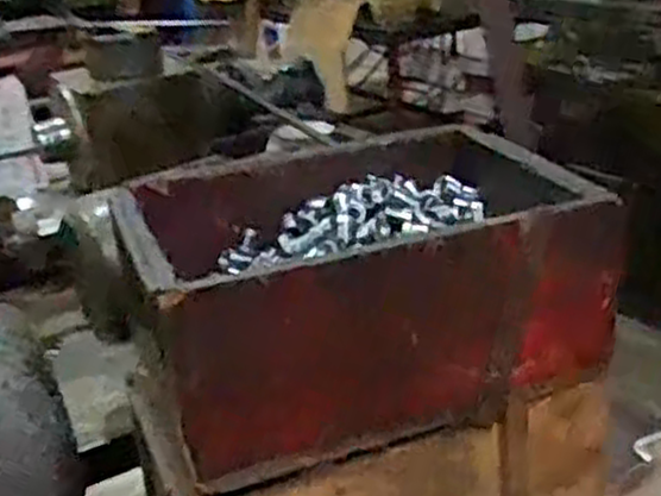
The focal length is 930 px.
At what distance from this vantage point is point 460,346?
2.251 feet

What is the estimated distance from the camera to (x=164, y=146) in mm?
1410

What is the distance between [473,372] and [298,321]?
15.6cm

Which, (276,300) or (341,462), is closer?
(276,300)

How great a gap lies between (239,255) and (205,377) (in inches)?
8.56

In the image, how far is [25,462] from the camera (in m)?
0.645

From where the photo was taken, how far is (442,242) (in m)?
0.642

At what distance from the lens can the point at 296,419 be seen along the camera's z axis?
650 mm

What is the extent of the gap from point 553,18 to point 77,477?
2446mm

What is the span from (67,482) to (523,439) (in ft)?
1.149

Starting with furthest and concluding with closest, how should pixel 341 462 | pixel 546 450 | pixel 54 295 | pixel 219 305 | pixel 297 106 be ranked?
pixel 297 106
pixel 54 295
pixel 546 450
pixel 341 462
pixel 219 305

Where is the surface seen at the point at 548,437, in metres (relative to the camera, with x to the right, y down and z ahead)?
(0.177, 0.154, 0.748)

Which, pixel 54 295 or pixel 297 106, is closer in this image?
pixel 54 295

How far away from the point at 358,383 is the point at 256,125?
80.2 cm

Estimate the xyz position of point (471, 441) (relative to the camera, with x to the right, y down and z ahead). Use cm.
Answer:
(11.0, 15.2, 72.2)

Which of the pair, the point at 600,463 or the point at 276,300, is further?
the point at 600,463

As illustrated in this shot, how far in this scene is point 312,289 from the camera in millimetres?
617

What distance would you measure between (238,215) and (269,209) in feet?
0.097

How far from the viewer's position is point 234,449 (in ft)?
2.108

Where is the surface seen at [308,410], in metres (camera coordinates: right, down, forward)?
(-0.015, 0.114, 0.650)

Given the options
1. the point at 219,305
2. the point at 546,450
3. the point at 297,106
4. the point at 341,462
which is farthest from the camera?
the point at 297,106

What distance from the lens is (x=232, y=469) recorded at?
0.648 m

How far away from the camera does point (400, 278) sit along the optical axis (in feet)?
2.099
